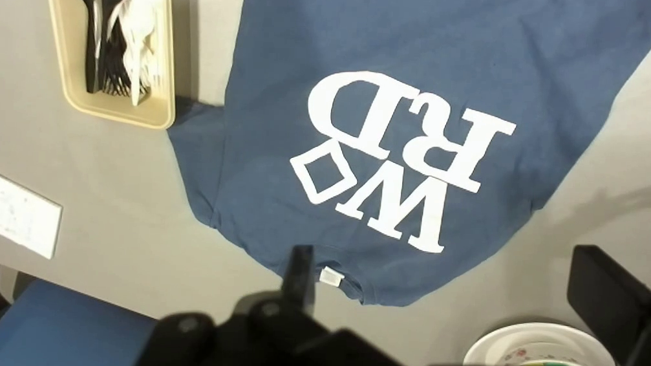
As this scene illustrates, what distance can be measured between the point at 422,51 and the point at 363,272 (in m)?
0.353

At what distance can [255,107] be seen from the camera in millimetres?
642

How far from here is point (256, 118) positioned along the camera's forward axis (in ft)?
2.131

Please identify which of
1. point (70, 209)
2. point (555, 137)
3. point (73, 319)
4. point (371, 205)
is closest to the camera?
point (555, 137)

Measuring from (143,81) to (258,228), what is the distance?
0.872 ft

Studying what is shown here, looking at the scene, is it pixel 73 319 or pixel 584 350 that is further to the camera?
pixel 73 319

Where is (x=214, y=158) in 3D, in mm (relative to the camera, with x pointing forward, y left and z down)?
(702, 161, -35)

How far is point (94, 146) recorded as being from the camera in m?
0.742

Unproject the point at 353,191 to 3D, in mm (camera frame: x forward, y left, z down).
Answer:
(671, -41, 12)

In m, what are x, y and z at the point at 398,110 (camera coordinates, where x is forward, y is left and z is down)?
(0.597, -0.092, -0.092)

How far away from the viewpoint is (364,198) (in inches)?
26.50

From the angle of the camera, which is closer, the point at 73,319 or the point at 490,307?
the point at 490,307

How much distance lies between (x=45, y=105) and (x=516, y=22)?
657 millimetres

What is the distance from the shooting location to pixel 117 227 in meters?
0.816

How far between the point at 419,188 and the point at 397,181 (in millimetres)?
32

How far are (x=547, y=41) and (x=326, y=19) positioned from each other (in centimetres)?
25.0

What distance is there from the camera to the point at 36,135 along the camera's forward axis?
757mm

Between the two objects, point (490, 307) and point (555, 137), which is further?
point (490, 307)

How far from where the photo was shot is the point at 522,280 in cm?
68.7

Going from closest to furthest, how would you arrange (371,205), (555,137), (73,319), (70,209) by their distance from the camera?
(555,137) → (371,205) → (70,209) → (73,319)

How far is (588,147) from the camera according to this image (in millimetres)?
568

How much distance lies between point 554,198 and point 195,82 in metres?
0.503

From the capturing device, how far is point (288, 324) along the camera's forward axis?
4.29 inches
